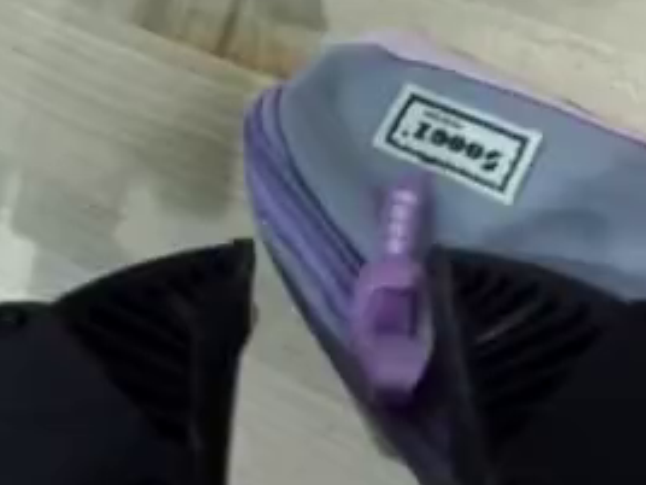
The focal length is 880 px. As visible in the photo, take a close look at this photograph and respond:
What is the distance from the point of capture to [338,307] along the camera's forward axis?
0.212m

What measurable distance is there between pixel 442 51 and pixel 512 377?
0.161 metres

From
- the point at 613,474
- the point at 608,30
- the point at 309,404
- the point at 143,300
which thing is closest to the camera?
the point at 613,474

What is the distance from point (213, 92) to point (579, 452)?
22.3 cm

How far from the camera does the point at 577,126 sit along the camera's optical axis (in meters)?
0.230

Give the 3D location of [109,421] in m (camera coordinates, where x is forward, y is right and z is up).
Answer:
(0.126, -0.030, -0.025)

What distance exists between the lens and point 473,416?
13.3cm

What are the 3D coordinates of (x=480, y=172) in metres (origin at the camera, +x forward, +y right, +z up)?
(0.225, 0.040, 0.018)

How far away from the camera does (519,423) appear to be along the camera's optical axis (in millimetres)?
126

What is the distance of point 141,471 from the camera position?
0.118 metres

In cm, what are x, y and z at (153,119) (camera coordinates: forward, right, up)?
(32.2, -6.2, 4.5)

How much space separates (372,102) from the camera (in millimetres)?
235

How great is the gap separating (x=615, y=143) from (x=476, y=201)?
4.1 cm

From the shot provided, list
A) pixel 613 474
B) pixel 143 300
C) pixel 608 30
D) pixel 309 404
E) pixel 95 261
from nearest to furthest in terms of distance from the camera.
pixel 613 474
pixel 143 300
pixel 608 30
pixel 309 404
pixel 95 261

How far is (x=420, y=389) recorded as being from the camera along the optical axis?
0.204 m

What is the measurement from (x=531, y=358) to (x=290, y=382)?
0.168 meters

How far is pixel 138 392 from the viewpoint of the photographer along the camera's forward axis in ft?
0.442

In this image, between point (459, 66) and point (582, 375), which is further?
point (459, 66)

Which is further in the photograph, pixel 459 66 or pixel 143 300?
pixel 459 66

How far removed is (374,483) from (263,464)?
0.131 ft

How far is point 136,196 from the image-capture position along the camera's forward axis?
325 mm
